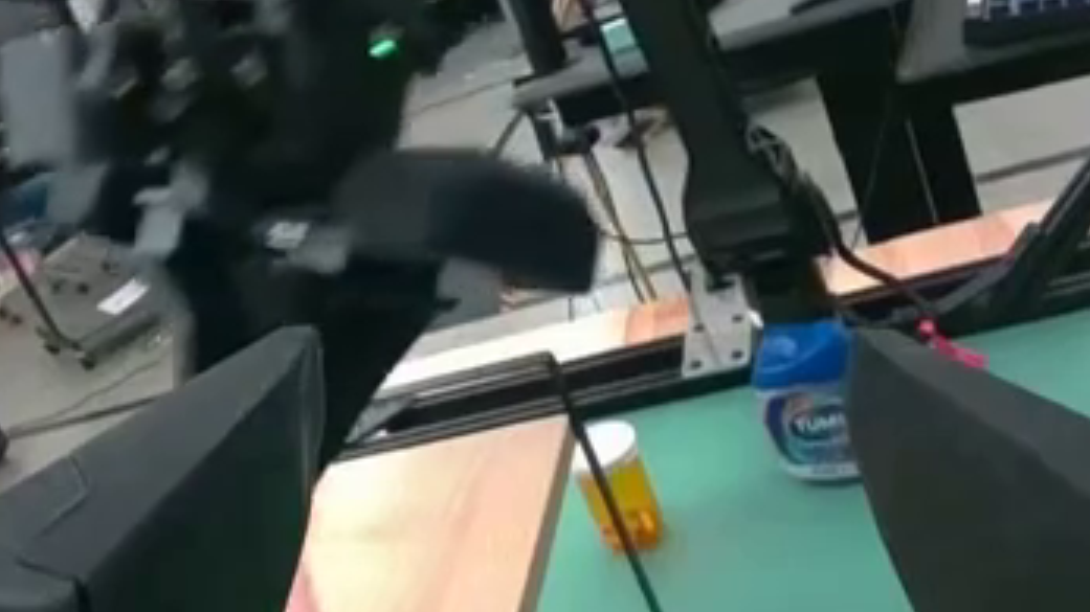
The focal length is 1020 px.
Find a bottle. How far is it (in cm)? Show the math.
Pixel: (805, 353)
Opposite edges: (798, 326), (809, 479)
Apparent size = sqrt((809 - 798)^2 + (479 - 326)^2) = 153 px
Real size ≈ 9.0 cm
Distance from the camera = focal length * real size / apparent size = 1020 * 9.0 / 153 = 60.0 cm
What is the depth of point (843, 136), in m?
1.10
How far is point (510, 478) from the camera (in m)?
0.45
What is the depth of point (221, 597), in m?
0.08
